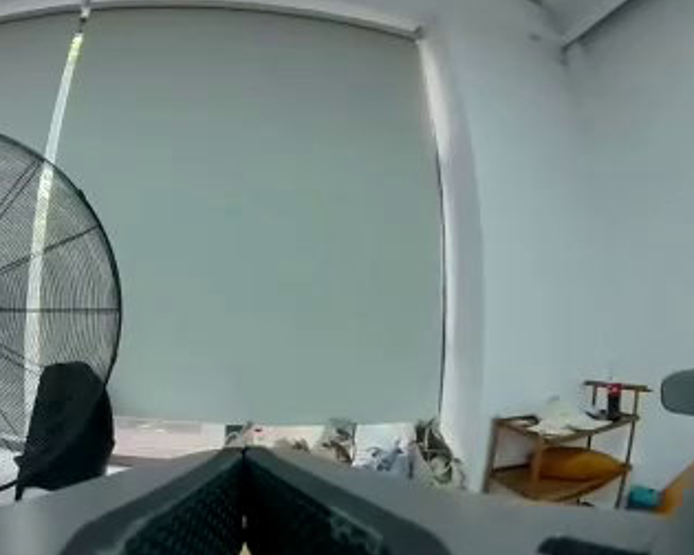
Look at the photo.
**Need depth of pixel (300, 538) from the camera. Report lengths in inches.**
3.0 inches

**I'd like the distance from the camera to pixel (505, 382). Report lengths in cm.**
130.0 centimeters

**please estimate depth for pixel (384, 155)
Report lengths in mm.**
1449 millimeters

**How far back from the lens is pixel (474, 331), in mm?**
1342 millimeters

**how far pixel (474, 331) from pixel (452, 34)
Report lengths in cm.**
137.3 centimeters

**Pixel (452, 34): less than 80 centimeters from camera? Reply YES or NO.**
NO

